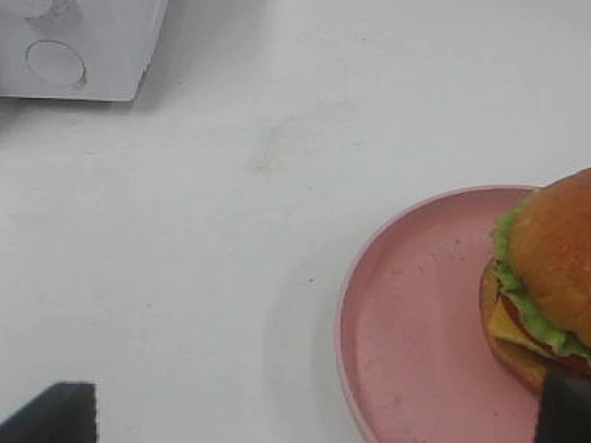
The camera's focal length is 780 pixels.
(1) Is it more than 90 centimeters from the camera to the pink plate at pixel 425,375?
Solution: no
(2) Is it more than 100 centimeters from the camera to the point at 577,0?
Solution: no
(3) Is it more than 20 centimeters from the camera to the point at 534,403?
Solution: yes
(4) Is it more than 120 centimeters from the camera to the point at 311,184?
Solution: no
(5) Is it more than 93 centimeters from the camera to the point at 496,136?
Solution: no
(6) Is it more than 25 centimeters from the camera to the point at 454,84?
Solution: yes
(7) How long would a straight line from the point at 100,16 to the pink plate at pixel 425,375 be? Reply in plain English.
Solution: The point at 100,16 and the pink plate at pixel 425,375 are 28.5 centimeters apart.
